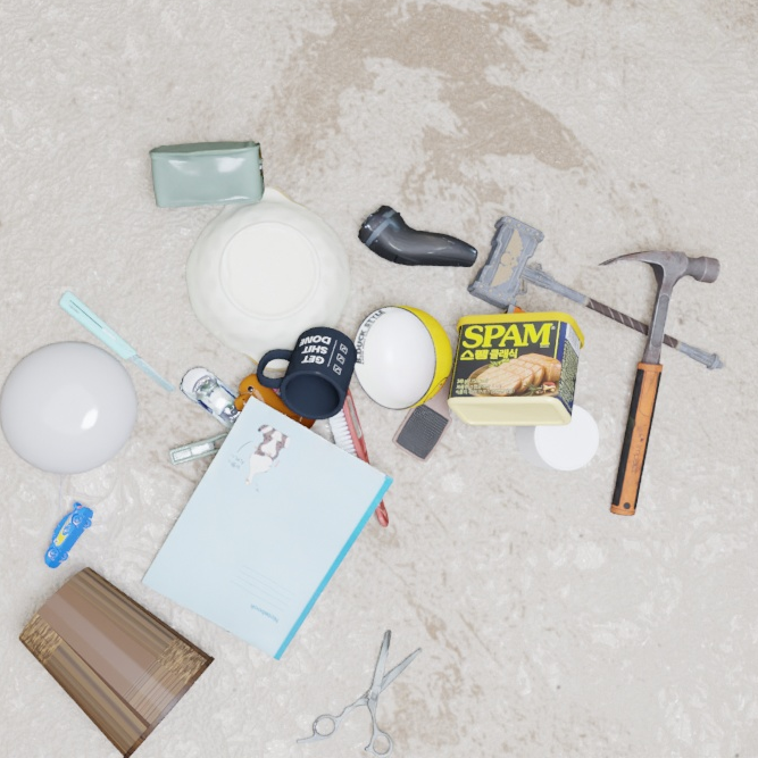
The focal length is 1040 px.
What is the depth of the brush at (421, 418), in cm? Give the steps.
Edges: (447, 381), (403, 449)
Actual span across the view: about 9.4 cm
Span in the image = sqrt((447 - 403)^2 + (449 - 381)^2) = 81 px
Distance = focal length * actual span / span in the image = 1040 * 9.4 / 81 = 120.7 cm
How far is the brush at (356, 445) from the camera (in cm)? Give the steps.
Edges: (346, 395), (385, 526)
Actual span across the view: about 15.7 cm
Span in the image = sqrt((385 - 346)^2 + (526 - 395)^2) = 137 px
Distance = focal length * actual span / span in the image = 1040 * 15.7 / 137 = 119.2 cm
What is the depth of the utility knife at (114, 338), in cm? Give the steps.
Edges: (61, 294), (170, 391)
Actual span across the view: about 16.4 cm
Span in the image = sqrt((170 - 61)^2 + (391 - 294)^2) = 146 px
Distance = focal length * actual span / span in the image = 1040 * 16.4 / 146 = 116.8 cm
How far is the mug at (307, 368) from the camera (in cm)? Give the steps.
Edges: (256, 372), (353, 371)
Actual span across the view: about 10.7 cm
Span in the image = sqrt((353 - 256)^2 + (372 - 371)^2) = 97 px
Distance = focal length * actual span / span in the image = 1040 * 10.7 / 97 = 114.7 cm
